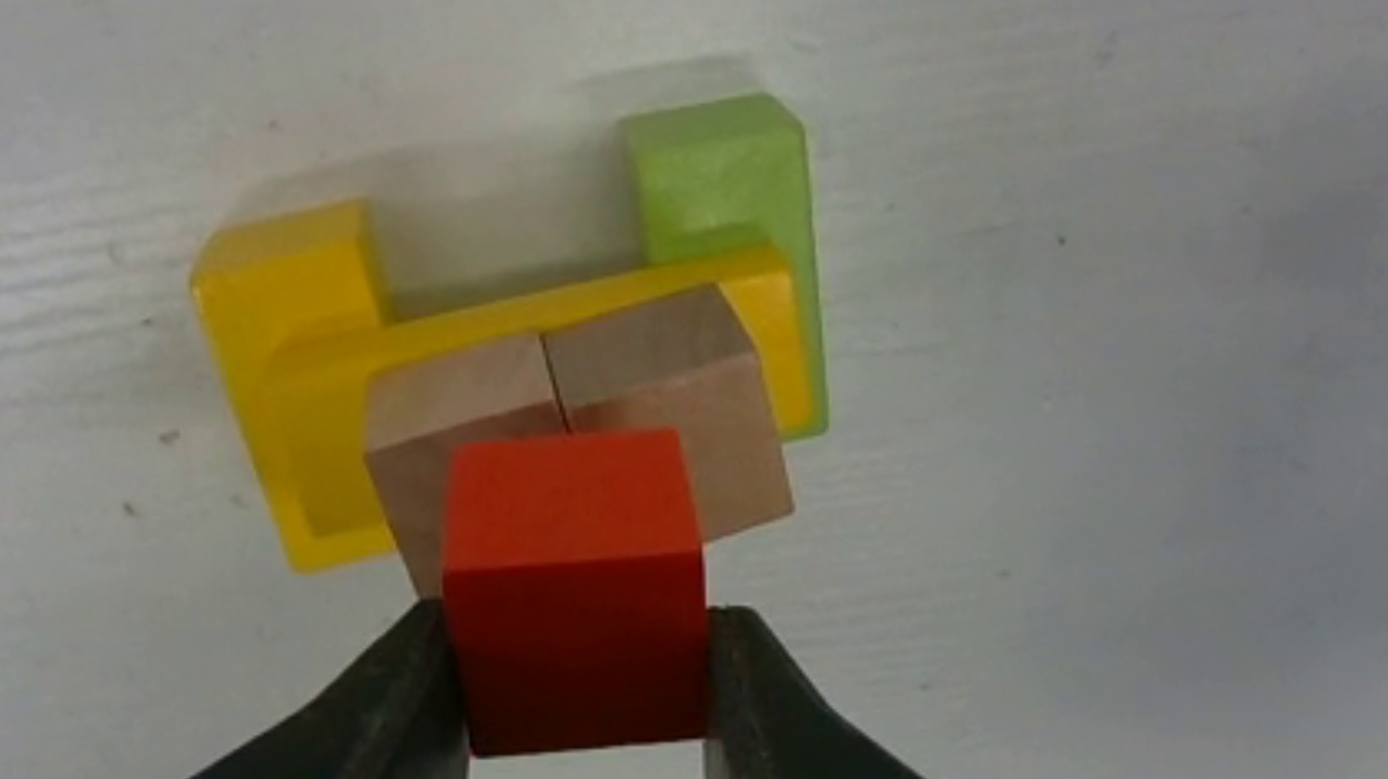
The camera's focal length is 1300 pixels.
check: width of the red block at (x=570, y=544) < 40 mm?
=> Yep.
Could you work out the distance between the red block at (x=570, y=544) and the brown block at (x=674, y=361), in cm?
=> ~4.0 cm.
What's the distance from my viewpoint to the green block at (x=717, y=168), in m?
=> ~0.186 m.
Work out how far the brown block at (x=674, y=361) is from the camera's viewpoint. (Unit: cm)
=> ~16.3 cm.
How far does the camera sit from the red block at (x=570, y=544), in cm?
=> ~13.1 cm.
